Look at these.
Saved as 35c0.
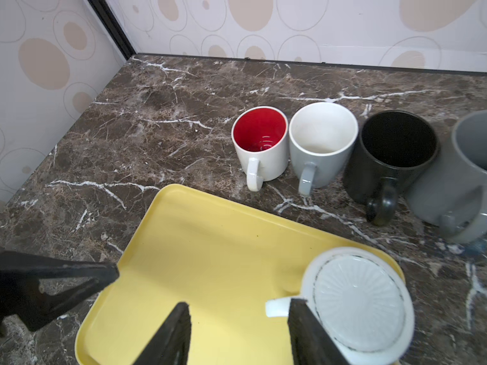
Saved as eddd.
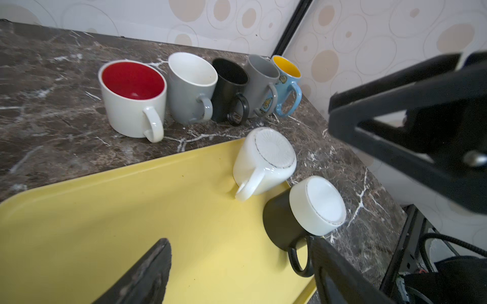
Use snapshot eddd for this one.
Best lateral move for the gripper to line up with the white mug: left.
